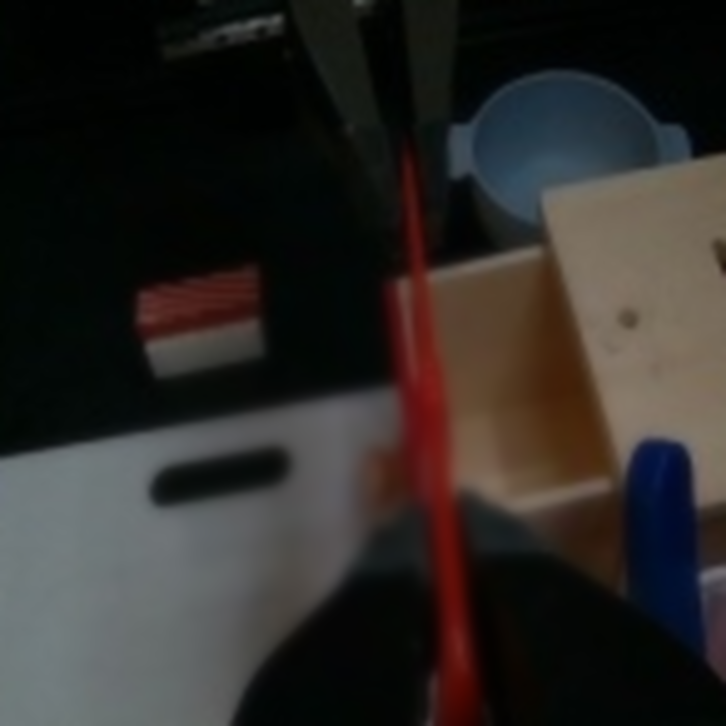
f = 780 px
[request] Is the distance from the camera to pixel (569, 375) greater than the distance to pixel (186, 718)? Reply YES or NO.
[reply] YES
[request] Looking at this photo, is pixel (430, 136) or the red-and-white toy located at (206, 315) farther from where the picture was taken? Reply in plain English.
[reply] The red-and-white toy located at (206, 315) is the more distant one.
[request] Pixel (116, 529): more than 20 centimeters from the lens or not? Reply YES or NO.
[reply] YES
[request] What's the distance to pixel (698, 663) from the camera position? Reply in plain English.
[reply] Pixel (698, 663) sits about 7.7 centimeters away.
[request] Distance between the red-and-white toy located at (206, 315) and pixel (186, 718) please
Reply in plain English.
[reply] Roughly 18.6 centimeters in a straight line.
